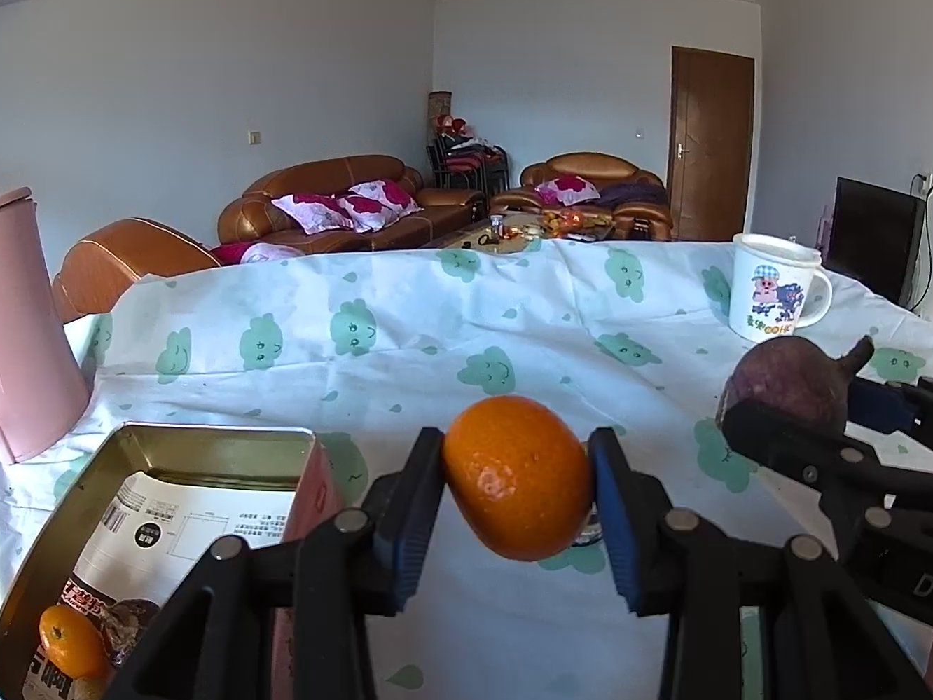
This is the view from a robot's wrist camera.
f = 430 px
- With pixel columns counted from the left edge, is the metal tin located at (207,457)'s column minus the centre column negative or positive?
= negative
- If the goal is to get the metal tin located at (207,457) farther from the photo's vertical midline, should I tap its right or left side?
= right
